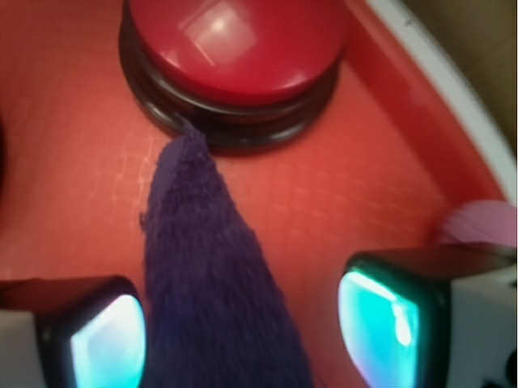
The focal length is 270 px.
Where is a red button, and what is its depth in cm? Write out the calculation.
Position in the image: (235, 52)
Endpoints: (147, 52), (339, 52)
Size in the image = 339 − 147 = 192 px
Actual size ≈ 6.1 cm
Depth = focal length × actual size ÷ size in the image = 270 × 6.1 ÷ 192 = 8.6 cm
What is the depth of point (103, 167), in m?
0.098
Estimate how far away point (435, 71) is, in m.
0.131
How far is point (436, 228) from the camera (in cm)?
11.1
